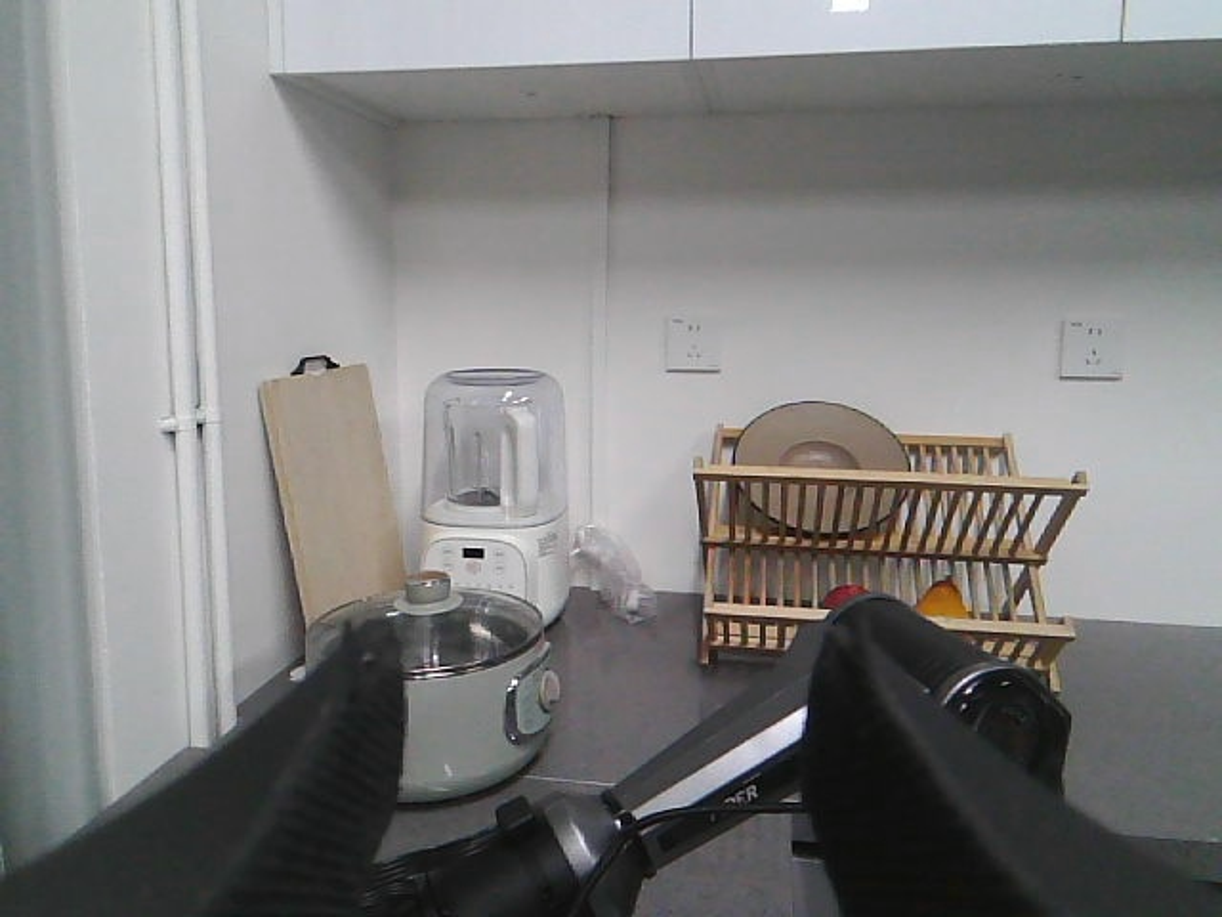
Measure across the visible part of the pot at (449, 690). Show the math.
Real size ≈ 22.6 cm
Edges: (390, 594), (516, 771)
Size in the image = √((516 - 390)² + (771 - 594)²) = 217 px
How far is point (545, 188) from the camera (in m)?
1.446
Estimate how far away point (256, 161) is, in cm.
109.6
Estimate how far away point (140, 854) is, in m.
0.066
